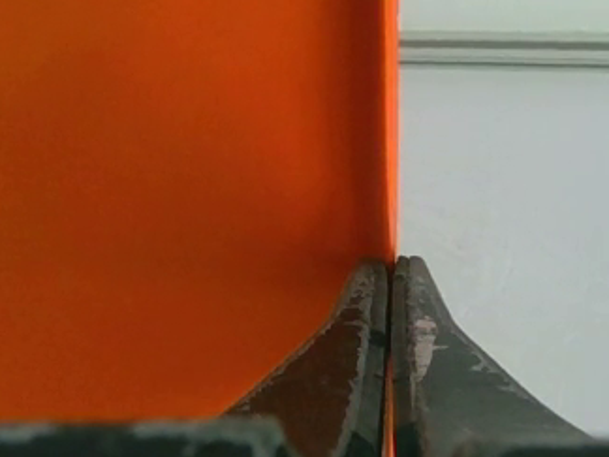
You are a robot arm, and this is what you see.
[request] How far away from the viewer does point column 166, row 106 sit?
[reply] Point column 166, row 106 sits about 14.9 centimetres away.
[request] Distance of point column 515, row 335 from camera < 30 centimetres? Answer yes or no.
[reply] No
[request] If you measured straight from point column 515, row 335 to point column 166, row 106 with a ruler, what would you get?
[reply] About 63.6 centimetres, straight-line.
